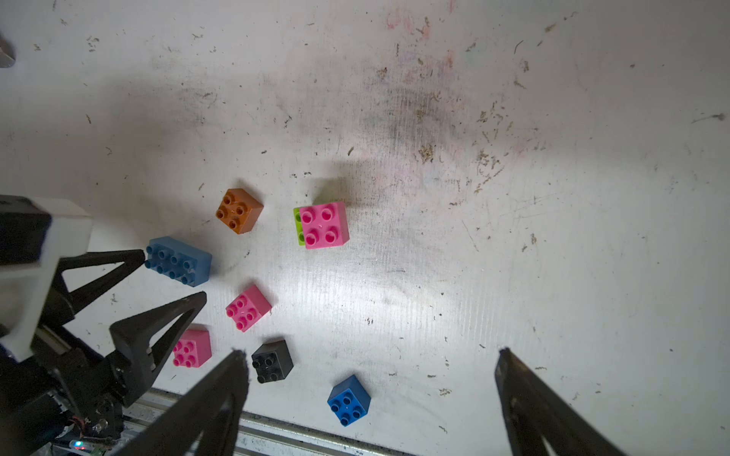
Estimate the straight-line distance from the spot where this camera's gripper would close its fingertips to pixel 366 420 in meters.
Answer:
0.240

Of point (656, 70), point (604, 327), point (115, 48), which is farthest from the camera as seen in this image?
point (115, 48)

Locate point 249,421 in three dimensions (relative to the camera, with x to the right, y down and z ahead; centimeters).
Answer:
(-14.6, 22.3, 30.5)

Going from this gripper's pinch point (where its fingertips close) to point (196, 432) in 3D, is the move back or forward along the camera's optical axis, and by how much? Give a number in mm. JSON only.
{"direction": "back", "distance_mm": 24}

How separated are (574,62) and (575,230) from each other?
128mm

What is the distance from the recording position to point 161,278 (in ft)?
0.992

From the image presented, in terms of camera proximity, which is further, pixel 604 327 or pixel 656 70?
pixel 604 327

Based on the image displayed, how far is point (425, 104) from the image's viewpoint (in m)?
0.229

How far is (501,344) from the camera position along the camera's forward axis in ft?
0.801

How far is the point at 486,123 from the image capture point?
0.222 meters

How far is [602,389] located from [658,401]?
4.6cm

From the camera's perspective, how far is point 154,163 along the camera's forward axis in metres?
0.284

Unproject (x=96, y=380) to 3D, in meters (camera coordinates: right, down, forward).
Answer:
(-0.213, 0.114, 0.197)

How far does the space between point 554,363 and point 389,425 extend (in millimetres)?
176

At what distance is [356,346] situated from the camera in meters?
0.271

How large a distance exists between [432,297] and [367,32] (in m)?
0.238

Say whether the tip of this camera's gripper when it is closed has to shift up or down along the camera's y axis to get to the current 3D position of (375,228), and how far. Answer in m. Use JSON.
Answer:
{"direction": "up", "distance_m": 0.045}

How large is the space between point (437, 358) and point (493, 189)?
0.536 feet

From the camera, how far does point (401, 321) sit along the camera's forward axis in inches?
10.18

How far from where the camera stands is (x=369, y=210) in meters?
0.250

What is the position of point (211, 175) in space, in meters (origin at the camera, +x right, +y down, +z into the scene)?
(-0.173, -0.048, 0.274)

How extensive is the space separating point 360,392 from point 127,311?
30.6 cm

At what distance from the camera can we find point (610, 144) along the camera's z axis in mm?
209

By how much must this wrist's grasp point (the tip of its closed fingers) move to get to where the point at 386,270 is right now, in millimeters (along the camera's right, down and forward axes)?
(14, -6, 159)

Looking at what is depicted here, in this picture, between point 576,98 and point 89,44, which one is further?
point 89,44

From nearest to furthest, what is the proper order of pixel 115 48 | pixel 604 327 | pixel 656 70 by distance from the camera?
pixel 656 70 → pixel 604 327 → pixel 115 48
